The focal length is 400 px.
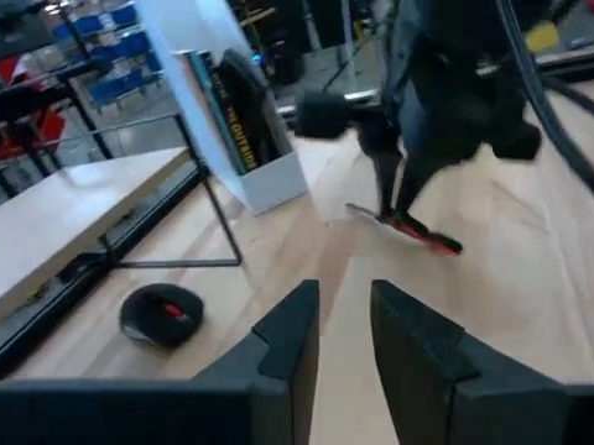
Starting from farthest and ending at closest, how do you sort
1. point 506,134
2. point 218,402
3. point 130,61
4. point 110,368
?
point 130,61 > point 110,368 > point 506,134 > point 218,402

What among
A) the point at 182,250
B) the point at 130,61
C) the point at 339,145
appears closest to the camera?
the point at 182,250

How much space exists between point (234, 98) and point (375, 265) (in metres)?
0.26

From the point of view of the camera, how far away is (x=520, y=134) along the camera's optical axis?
287 millimetres

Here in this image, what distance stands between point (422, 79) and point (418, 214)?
0.698ft

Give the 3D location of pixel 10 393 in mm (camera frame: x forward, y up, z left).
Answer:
(36, -15, 25)

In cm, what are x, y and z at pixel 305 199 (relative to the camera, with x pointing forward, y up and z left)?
(55.7, 3.2, -1.2)

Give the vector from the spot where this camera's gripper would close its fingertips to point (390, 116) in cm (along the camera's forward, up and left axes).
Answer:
(19.1, 10.0, -5.7)

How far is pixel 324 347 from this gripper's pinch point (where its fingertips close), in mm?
234

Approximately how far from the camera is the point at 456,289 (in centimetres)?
33.8

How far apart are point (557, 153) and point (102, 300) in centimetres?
57.8

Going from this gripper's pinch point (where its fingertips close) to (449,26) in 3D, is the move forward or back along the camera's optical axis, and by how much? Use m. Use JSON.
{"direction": "forward", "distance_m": 0.098}

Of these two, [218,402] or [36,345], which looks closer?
[218,402]

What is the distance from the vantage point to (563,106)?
1.878 ft

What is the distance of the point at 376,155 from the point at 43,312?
0.42 m

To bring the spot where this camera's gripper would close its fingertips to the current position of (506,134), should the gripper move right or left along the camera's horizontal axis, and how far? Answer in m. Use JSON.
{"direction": "right", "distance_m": 0.120}

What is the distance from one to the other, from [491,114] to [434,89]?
3.8cm

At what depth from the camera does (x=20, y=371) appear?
41.7cm

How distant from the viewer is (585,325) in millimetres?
275

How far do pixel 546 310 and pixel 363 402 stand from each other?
15.5 cm

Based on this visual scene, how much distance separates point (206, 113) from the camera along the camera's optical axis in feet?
1.60

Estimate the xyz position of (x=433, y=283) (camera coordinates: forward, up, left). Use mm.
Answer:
(353, -55, -122)

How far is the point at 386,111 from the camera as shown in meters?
0.30

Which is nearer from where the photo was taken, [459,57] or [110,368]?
[459,57]

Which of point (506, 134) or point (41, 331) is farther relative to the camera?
point (41, 331)

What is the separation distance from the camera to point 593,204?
377 mm

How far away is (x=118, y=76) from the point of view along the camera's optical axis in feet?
11.73
